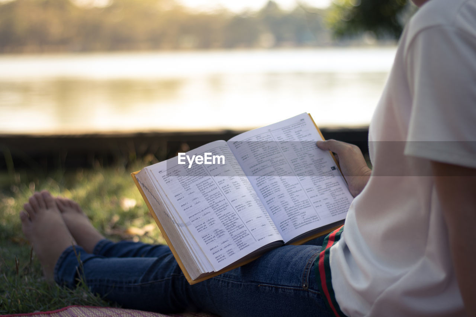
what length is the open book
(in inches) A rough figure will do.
About 11 inches, I think.
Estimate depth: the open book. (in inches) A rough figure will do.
The camera is 35 inches from the open book.
